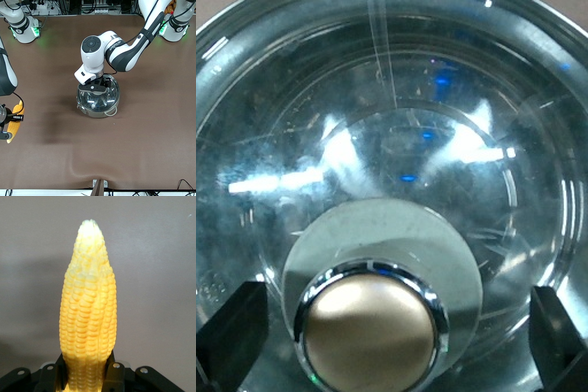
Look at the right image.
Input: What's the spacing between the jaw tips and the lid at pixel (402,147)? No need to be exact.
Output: approx. 3 in
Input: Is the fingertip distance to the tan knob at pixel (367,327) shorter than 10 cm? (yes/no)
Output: yes
